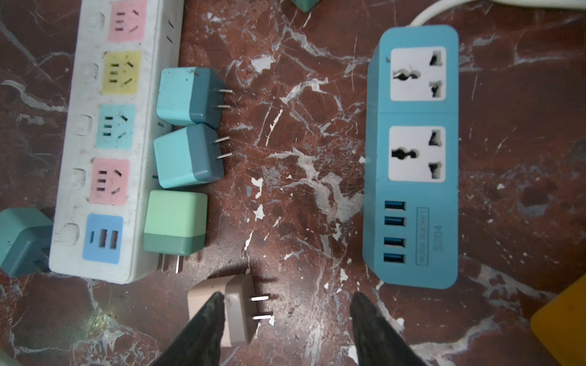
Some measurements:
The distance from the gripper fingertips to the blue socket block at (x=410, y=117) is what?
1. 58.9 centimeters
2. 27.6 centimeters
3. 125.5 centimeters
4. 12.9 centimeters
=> 4
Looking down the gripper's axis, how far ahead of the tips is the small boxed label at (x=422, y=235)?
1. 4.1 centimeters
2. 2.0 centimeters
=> 1
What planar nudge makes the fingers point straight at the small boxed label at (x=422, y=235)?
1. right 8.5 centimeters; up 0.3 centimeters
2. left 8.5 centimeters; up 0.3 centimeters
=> 1
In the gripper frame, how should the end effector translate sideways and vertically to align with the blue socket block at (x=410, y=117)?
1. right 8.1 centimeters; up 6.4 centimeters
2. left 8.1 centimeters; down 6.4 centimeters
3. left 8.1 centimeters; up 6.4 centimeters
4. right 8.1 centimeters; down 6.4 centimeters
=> 1
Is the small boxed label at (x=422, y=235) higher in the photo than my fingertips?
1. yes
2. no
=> 1
